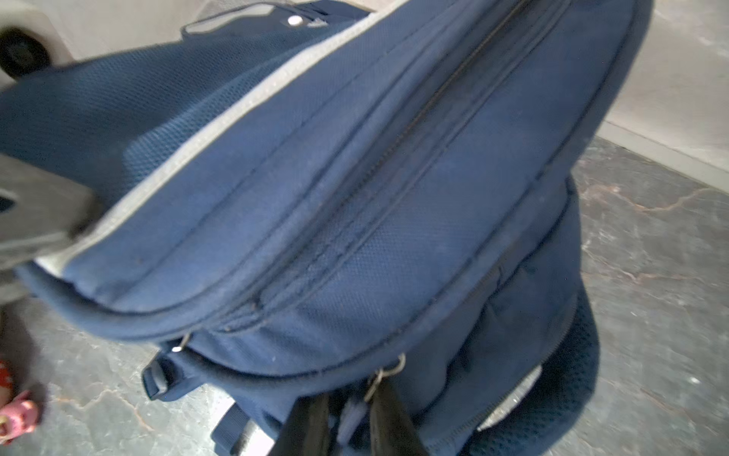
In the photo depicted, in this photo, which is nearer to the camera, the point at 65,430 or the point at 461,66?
the point at 461,66

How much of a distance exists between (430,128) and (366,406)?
0.081 metres

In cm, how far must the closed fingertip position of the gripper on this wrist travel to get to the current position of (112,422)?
36.4

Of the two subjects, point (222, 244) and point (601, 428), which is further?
point (601, 428)

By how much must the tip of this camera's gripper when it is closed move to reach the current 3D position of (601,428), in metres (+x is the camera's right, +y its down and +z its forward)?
(0.214, 0.110, 0.123)

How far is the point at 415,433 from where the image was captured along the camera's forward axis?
0.063 m

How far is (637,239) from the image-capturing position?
244 mm

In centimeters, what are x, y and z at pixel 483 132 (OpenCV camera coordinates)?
(4.6, -3.1, 8.8)

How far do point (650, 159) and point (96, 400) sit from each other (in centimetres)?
65.1

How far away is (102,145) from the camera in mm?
76

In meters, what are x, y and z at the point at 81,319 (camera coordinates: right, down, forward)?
(-0.065, 0.021, 0.061)

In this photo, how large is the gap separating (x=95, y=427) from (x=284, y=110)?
423 mm

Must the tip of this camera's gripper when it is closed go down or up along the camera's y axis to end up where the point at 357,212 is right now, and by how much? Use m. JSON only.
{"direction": "up", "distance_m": 0.054}

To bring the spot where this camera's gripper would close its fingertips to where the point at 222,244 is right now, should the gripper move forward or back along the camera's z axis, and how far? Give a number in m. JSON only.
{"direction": "back", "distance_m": 0.031}

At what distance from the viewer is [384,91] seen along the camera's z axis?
74 mm

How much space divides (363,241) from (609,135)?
343mm

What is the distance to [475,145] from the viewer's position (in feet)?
0.284

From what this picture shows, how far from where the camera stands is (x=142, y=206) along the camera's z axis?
65 mm

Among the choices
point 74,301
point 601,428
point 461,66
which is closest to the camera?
point 74,301

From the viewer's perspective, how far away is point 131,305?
61 mm

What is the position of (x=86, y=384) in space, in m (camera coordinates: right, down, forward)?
(-0.314, 0.175, 0.302)

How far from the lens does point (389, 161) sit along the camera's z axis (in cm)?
7.6

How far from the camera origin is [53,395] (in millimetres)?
306

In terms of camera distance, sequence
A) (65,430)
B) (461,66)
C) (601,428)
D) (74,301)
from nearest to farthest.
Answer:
(74,301)
(461,66)
(601,428)
(65,430)

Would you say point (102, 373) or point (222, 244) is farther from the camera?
point (102, 373)

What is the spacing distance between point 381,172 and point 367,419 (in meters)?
0.068

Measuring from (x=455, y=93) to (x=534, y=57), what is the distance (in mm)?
40
